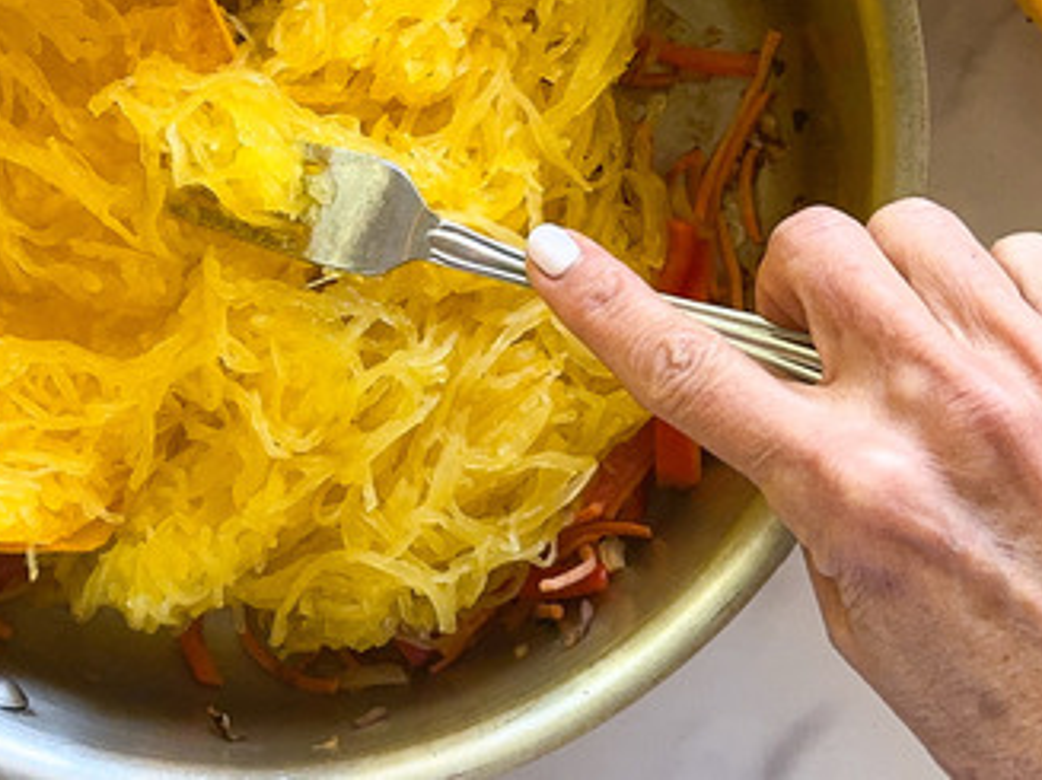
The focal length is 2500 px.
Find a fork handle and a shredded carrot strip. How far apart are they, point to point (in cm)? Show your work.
Fork handle: at (712, 316), depth ≈ 46.4 cm
Shredded carrot strip: at (737, 128), depth ≈ 55.9 cm
Gap in the image plane ≈ 4.0 cm
Depth gap = 55.9 - 46.4 = 9.5 cm
Total distance = sqrt(gap in the image plane^2 + depth gap^2) = sqrt(4.0^2 + 9.5^2) = 10.3 cm
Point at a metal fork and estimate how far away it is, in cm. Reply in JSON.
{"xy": [409, 230], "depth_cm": 50.1}
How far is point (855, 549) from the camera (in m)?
0.44
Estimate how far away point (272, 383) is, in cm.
51.8
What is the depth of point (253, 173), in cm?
50.4
